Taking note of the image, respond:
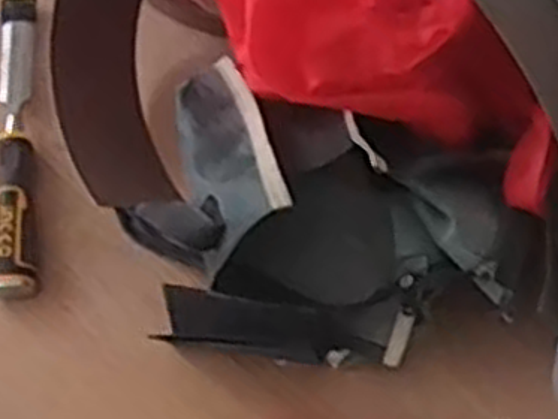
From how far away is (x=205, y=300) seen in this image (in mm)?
724

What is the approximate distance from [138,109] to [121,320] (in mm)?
182

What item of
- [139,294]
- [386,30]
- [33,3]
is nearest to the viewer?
[386,30]

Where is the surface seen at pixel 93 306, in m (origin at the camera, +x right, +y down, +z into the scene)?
(-0.137, 0.072, 0.785)

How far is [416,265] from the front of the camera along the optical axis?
27.82 inches

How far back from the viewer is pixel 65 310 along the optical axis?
2.584 ft

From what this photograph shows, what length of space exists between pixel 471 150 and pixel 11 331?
0.36m

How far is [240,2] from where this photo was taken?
68.1 centimetres

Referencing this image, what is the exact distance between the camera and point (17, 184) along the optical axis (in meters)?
0.81

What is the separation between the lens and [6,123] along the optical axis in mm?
839

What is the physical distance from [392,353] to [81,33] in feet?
1.14

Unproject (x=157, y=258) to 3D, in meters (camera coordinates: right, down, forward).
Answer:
(-0.090, 0.037, 0.789)

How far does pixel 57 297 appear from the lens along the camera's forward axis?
31.22 inches

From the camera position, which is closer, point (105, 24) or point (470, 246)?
point (470, 246)

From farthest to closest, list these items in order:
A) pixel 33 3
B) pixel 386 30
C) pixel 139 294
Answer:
1. pixel 33 3
2. pixel 139 294
3. pixel 386 30

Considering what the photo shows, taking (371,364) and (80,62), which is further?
(80,62)

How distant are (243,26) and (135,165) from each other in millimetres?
210

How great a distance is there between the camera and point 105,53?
33.08 inches

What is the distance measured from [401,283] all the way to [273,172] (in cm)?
11.8

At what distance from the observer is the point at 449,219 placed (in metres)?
0.71

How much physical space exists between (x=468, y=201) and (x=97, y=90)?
12.36 inches

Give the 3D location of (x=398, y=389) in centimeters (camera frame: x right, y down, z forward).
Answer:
(8.5, 12.9, 72.5)

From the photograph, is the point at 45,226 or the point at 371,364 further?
the point at 45,226
